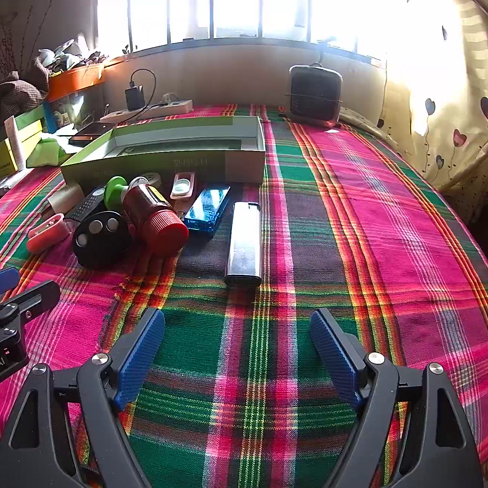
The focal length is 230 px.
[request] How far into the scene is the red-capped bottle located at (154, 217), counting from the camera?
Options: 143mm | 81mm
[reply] 143mm
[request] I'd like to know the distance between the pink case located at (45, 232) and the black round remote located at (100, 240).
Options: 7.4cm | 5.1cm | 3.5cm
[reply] 7.4cm
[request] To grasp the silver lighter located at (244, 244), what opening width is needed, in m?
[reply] 0.021m.
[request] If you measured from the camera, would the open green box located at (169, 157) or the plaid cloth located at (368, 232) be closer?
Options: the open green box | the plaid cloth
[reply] the plaid cloth
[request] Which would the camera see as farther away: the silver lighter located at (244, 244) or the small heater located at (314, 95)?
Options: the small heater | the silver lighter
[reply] the small heater
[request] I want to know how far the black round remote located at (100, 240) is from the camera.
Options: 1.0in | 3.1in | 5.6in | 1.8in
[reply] 5.6in
